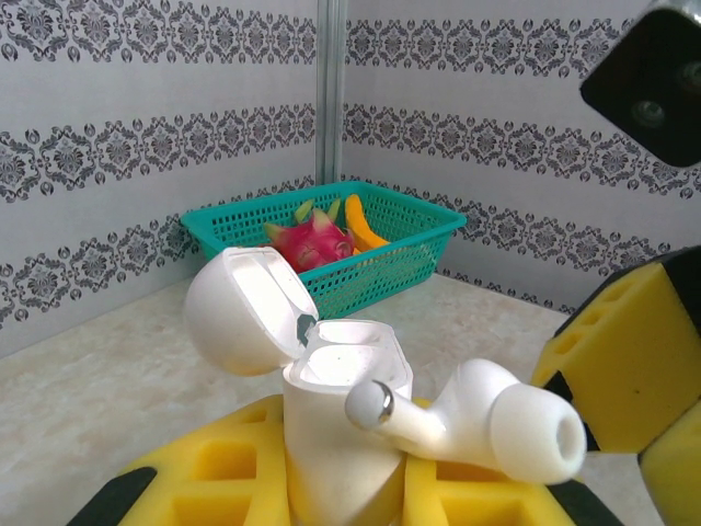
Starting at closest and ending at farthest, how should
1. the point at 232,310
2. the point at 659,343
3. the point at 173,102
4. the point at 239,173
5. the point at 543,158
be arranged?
1. the point at 232,310
2. the point at 659,343
3. the point at 173,102
4. the point at 543,158
5. the point at 239,173

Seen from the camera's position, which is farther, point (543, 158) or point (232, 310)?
point (543, 158)

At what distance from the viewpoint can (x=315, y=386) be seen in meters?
0.064

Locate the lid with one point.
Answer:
(242, 313)

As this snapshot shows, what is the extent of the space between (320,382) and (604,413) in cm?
9.6

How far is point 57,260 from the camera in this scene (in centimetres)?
49.8

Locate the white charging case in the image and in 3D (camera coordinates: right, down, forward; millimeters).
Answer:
(338, 404), at (-1, 20, 62)

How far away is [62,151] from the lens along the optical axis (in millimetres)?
472

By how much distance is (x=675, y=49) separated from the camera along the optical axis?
106 mm

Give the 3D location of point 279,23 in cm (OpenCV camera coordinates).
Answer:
(-9.9, -38.0, 66.9)

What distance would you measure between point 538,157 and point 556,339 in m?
0.567

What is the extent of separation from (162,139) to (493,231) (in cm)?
51.9

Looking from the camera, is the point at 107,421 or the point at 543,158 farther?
the point at 543,158

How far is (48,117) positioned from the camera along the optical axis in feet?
1.485

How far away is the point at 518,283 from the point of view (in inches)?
28.09

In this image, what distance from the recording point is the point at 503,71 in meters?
0.619

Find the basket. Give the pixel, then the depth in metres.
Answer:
(385,263), 0.560 metres

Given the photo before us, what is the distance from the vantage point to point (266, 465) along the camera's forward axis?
0.064 metres

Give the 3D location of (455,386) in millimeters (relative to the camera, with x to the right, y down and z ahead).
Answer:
(16, 18, 63)

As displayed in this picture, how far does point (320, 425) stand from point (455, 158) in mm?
700
